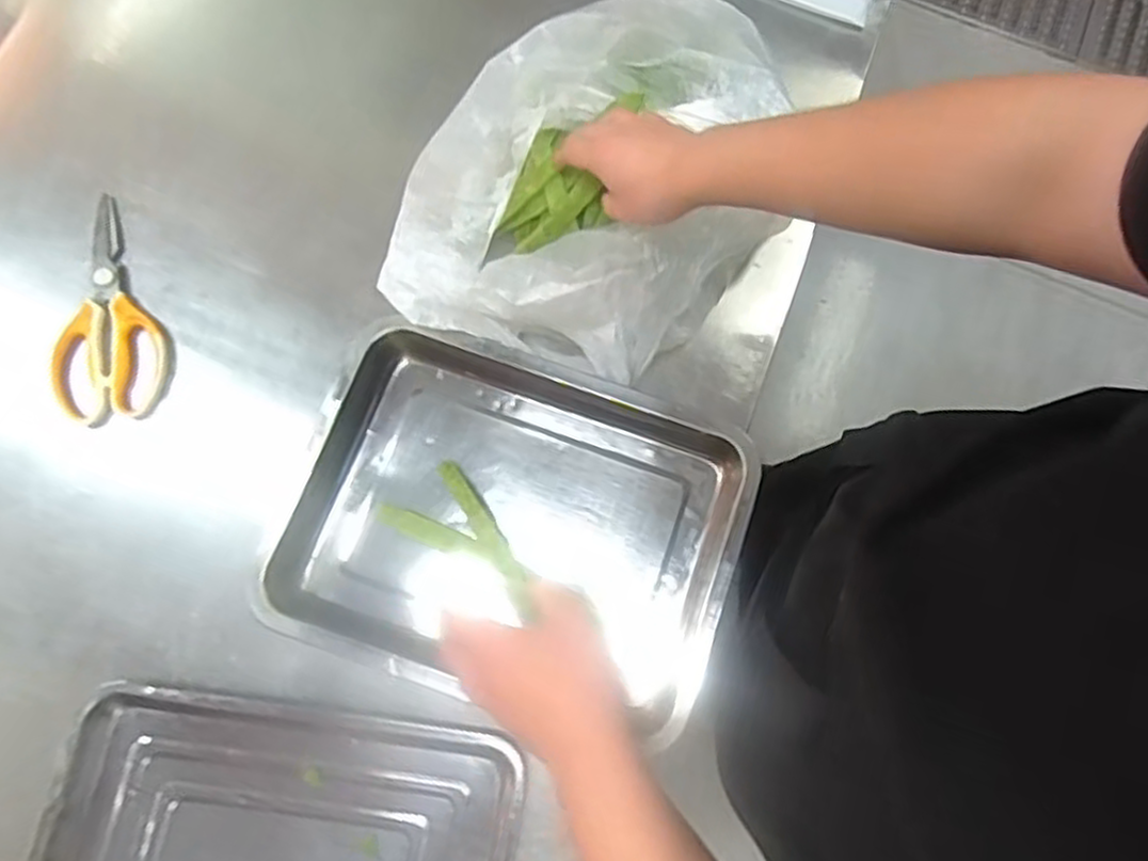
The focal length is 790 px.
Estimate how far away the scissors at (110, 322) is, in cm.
68.6
